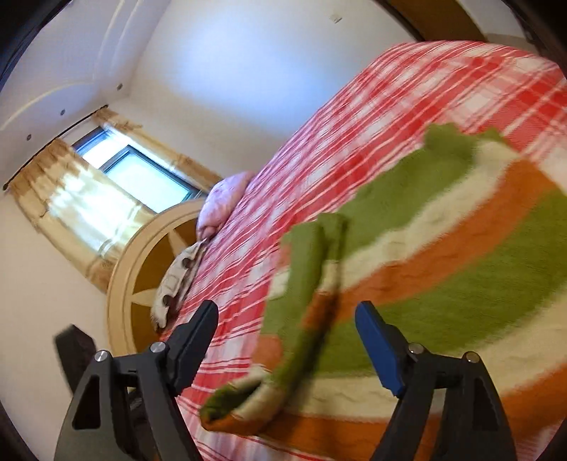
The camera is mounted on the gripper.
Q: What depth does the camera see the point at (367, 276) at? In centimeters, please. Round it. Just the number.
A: 18
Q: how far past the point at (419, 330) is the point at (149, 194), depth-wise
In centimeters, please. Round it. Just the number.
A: 159
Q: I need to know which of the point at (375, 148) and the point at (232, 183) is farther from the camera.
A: point at (232, 183)
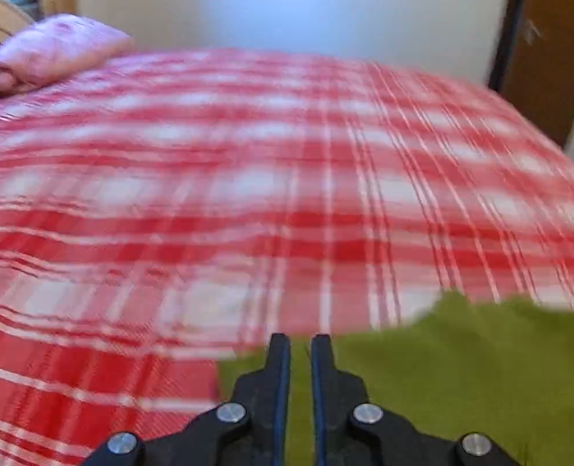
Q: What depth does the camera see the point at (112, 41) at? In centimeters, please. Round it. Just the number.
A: 107
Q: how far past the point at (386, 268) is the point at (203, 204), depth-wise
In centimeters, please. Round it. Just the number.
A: 6
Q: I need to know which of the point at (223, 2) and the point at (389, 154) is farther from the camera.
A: point at (223, 2)
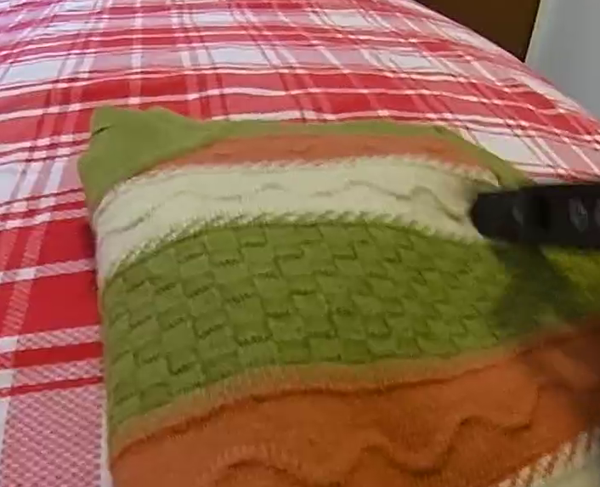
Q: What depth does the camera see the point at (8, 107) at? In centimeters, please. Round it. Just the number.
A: 29
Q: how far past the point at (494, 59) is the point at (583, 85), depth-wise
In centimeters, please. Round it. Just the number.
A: 146
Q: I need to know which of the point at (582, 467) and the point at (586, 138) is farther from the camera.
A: point at (586, 138)
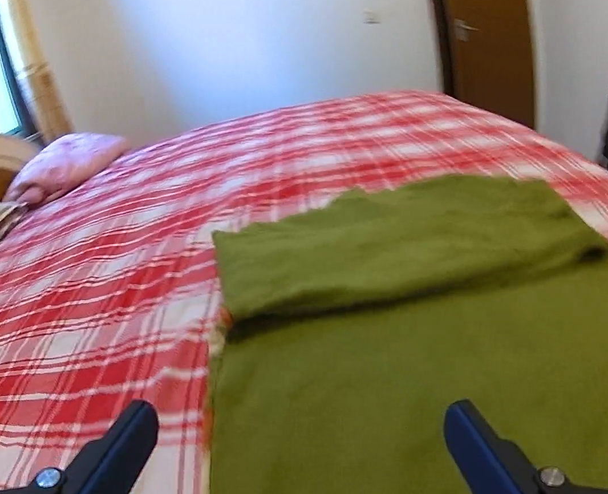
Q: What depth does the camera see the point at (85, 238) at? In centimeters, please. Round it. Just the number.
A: 58
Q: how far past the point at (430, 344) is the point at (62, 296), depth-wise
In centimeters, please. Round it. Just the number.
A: 18
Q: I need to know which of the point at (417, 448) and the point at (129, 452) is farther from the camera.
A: point at (417, 448)
